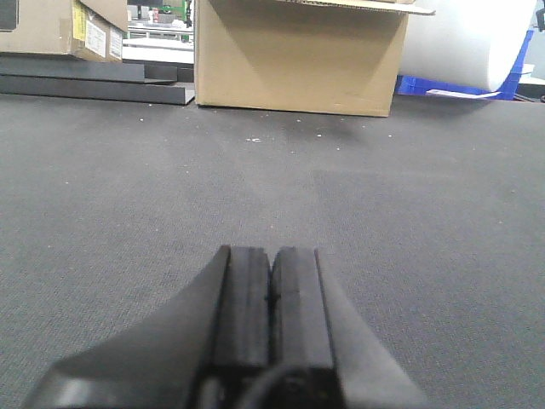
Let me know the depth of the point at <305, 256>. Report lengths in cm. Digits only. 10.6
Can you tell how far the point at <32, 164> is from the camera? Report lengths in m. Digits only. 0.555
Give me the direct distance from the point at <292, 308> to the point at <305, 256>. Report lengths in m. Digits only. 0.021
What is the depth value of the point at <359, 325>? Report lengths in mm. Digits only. 83
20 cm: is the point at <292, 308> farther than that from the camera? No.
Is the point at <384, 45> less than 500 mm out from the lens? No.
